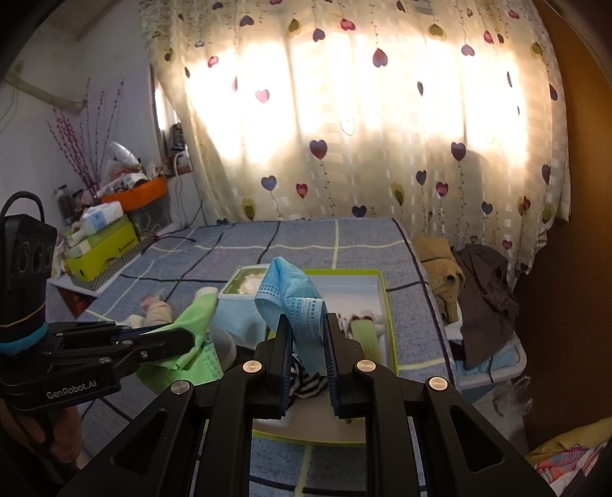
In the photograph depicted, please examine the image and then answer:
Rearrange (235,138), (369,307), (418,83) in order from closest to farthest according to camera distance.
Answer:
(369,307), (418,83), (235,138)

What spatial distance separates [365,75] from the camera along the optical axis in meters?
0.503

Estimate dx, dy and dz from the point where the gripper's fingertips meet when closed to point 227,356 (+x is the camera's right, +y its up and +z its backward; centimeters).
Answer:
(-8.7, -7.0, -10.5)

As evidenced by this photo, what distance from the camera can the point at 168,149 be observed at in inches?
29.84

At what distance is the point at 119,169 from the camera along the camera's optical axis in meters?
0.662

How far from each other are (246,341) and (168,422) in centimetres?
24.1

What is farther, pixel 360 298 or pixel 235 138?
pixel 235 138

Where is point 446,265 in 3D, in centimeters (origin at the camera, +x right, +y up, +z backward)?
(35.1, -1.3, -50.9)

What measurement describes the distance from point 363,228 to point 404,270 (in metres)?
0.222

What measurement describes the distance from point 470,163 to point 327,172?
49.6 centimetres

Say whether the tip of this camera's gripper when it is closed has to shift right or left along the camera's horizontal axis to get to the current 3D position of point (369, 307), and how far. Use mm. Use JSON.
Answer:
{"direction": "right", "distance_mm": 101}

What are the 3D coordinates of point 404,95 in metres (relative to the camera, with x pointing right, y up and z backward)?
(0.286, 0.474, -0.508)

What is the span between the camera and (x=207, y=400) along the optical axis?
65 millimetres

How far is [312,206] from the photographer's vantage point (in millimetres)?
753

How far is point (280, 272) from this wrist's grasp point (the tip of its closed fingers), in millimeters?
33

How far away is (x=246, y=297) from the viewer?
298mm

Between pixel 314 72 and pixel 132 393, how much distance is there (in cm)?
85.7

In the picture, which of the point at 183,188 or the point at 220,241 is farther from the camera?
the point at 183,188

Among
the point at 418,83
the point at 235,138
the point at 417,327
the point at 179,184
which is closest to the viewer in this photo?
the point at 417,327

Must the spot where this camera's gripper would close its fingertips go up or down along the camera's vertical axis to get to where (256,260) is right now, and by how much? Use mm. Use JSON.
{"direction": "up", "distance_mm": 36}

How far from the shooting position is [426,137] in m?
0.558

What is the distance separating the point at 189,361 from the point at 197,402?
0.093 m

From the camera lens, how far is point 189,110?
0.555 meters

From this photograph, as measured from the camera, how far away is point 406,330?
0.301m

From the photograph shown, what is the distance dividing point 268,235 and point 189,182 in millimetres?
464

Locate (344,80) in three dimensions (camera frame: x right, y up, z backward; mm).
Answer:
(113, 516, -527)
